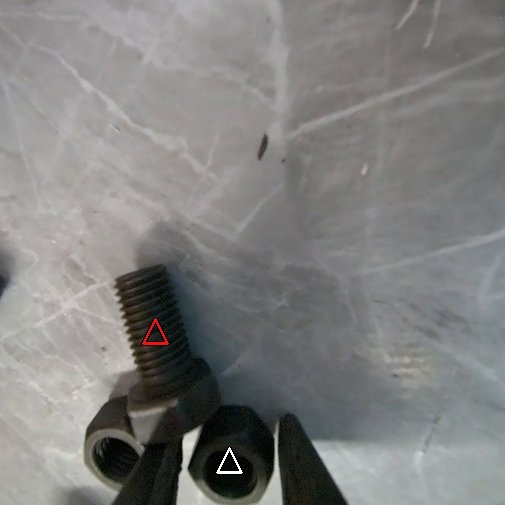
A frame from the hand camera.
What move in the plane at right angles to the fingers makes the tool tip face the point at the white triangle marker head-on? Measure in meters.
For a straight-on approach to the point at the white triangle marker, shift the end effector 0.001 m to the right and 0.011 m down.

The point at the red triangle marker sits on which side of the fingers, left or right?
To line up with the point at the red triangle marker, the gripper must shift left.

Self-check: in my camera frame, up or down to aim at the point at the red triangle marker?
As shown by the wrist cam, the gripper reaches the point at the red triangle marker in aim by moving up.

